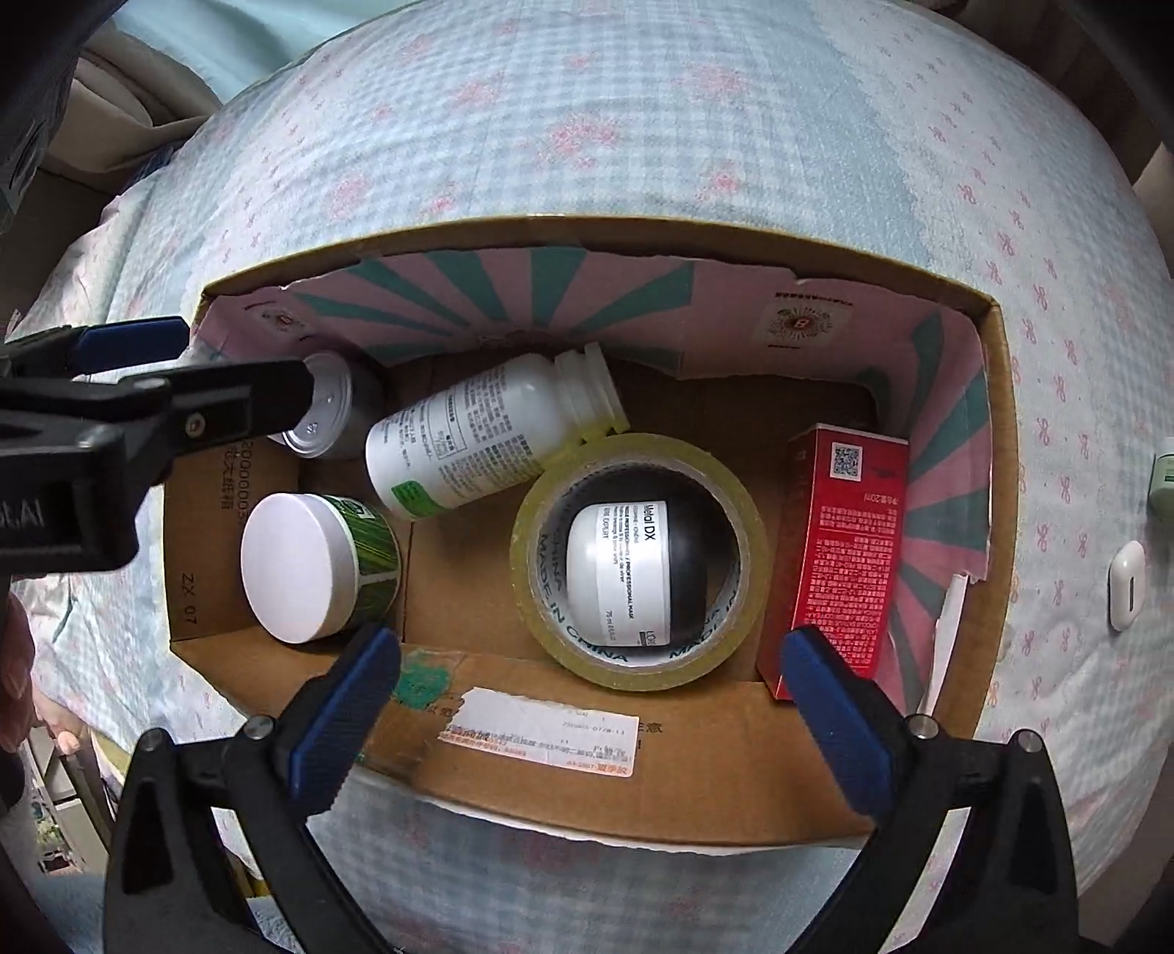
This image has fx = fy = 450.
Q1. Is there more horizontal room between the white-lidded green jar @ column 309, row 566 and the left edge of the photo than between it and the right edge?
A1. no

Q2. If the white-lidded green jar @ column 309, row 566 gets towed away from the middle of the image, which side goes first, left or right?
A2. left

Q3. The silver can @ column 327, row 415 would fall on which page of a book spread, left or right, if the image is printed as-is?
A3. left

